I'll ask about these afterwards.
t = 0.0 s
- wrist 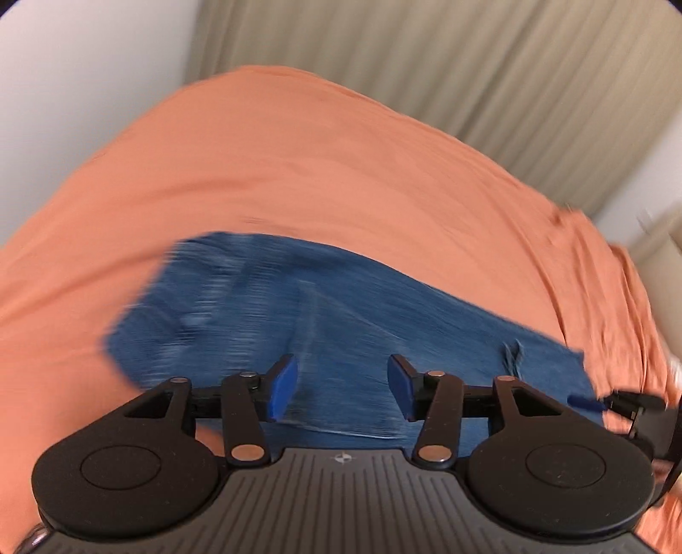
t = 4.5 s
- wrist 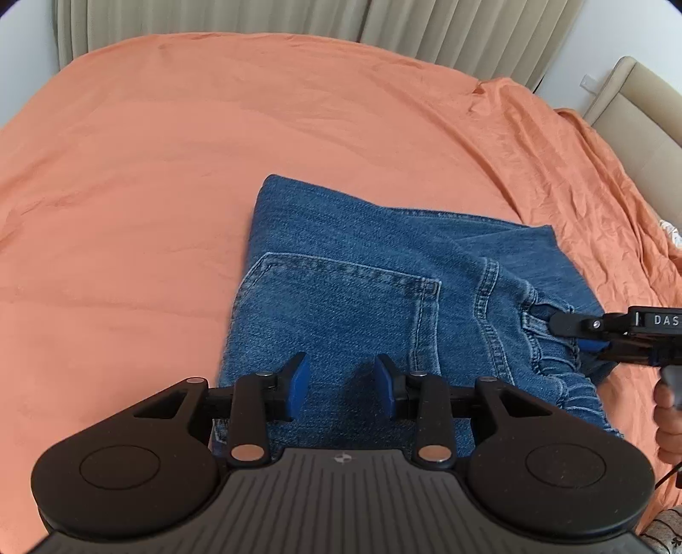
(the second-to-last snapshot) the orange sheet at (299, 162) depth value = 42.6 cm
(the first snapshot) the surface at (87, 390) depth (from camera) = 15.9 cm
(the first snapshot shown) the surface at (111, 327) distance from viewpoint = 19.5 cm
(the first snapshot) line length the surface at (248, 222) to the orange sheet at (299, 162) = 15.5 cm
